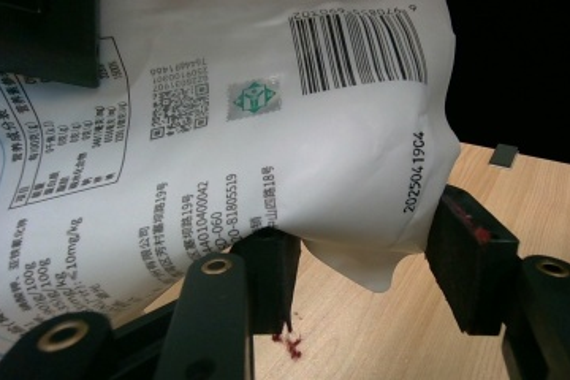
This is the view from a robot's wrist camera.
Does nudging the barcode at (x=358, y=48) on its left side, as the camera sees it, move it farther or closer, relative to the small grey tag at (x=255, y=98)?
farther
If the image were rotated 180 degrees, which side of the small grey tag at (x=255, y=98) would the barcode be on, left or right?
left
